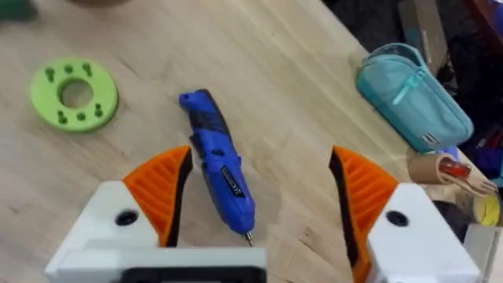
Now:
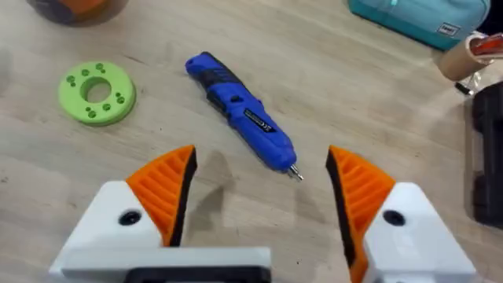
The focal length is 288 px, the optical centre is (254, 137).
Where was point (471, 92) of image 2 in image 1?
hidden
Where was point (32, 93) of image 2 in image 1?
out of view
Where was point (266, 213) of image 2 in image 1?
out of view
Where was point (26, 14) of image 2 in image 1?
out of view
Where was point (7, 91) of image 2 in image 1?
out of view
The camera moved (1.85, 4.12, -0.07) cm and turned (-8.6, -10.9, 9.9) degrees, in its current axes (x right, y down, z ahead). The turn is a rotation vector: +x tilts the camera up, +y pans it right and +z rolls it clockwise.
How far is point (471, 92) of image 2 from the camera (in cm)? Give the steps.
Same point in image 1: hidden, so can't triangulate
Estimated depth ≈ 42.2 cm
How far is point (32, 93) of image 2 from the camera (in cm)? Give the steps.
Same point in image 1: out of view, so can't triangulate
Estimated depth ≈ 31.5 cm
